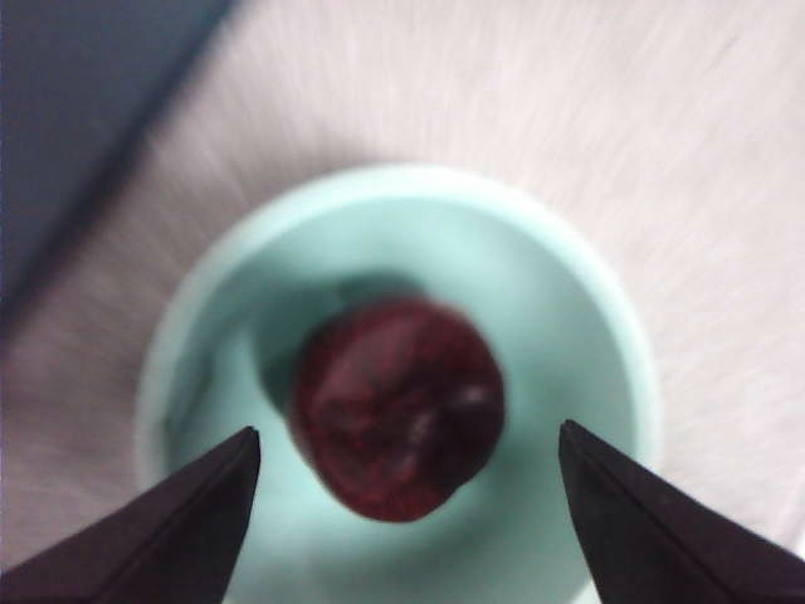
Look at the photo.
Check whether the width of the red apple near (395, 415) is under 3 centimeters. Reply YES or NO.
NO

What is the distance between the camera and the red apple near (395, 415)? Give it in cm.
13.2

